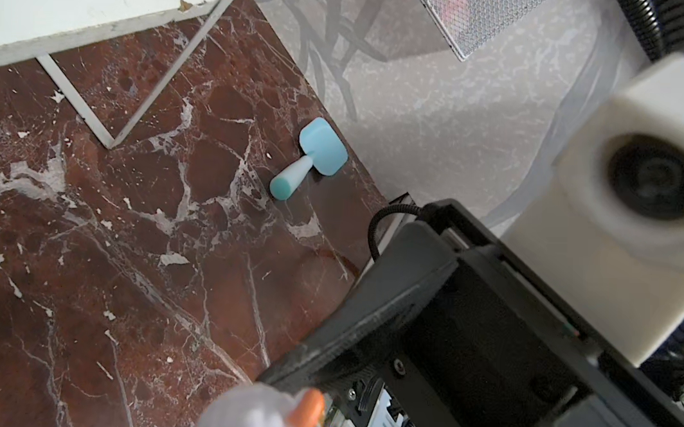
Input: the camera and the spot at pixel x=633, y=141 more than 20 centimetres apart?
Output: no
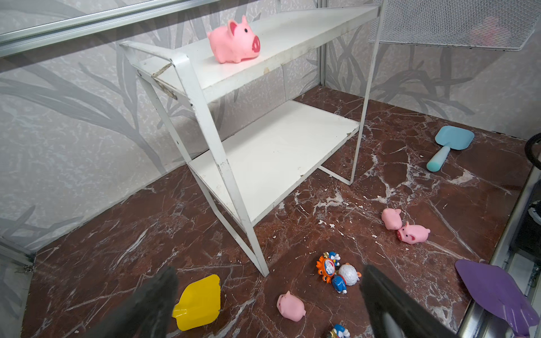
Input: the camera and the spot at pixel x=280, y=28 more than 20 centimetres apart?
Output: yes
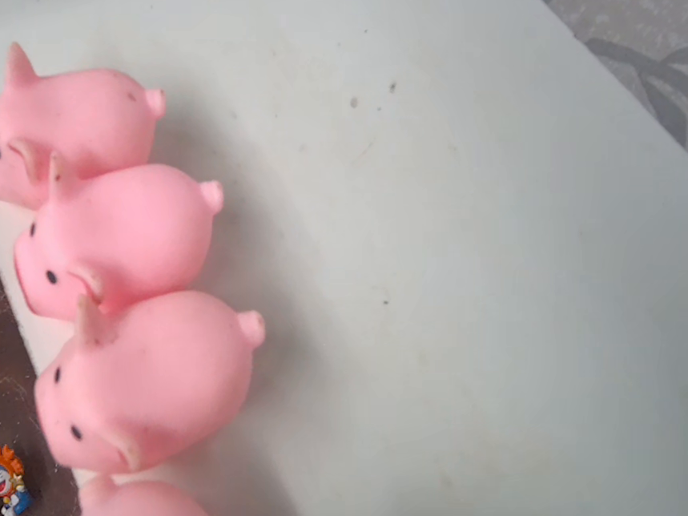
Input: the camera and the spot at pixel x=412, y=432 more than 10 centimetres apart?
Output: yes
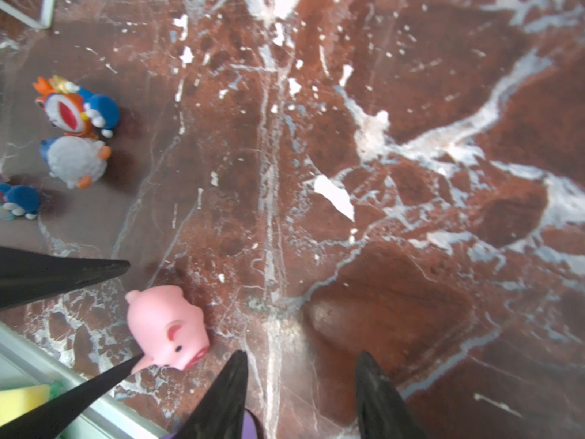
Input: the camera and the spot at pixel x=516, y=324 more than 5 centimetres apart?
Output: yes
